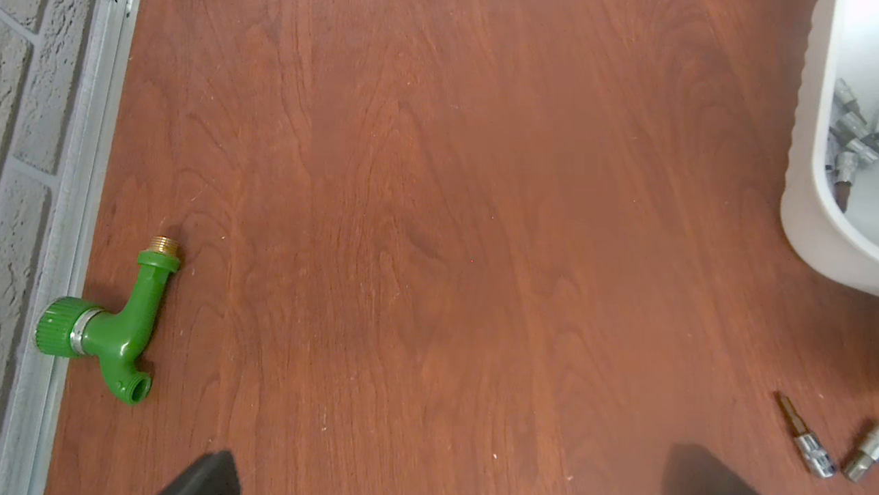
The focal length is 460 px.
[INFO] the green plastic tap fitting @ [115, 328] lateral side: Left
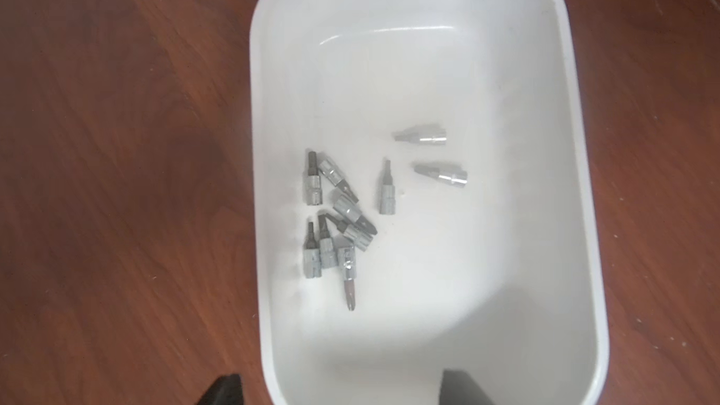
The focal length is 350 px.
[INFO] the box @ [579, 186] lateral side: Right
